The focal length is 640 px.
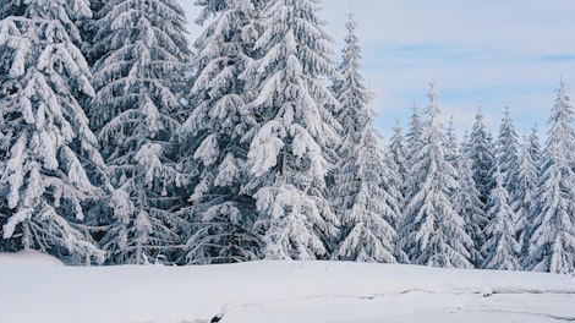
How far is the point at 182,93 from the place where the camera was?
88.7ft

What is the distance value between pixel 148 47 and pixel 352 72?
32.8 ft

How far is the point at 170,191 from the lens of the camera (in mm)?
26559

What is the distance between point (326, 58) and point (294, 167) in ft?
14.3

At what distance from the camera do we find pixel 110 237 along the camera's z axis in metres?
25.4

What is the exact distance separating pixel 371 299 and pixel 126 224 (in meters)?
10.5

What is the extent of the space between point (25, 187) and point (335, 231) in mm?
11154

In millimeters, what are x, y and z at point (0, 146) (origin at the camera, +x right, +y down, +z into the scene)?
(-10085, -545, 22587)

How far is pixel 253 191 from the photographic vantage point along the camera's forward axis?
2434 centimetres

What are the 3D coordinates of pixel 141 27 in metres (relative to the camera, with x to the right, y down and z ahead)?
(-5.64, -5.18, 24.62)

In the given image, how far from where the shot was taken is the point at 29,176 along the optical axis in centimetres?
2188

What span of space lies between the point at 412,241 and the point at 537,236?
251 inches

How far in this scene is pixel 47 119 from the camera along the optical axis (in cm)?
2214

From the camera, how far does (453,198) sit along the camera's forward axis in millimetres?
40234

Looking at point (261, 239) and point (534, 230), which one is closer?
point (261, 239)

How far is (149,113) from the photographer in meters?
24.1

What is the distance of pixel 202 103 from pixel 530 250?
20.2 meters

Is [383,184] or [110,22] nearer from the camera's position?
[110,22]

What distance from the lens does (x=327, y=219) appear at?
84.8 feet

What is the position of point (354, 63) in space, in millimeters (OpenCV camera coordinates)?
(3156, -4656, 30085)
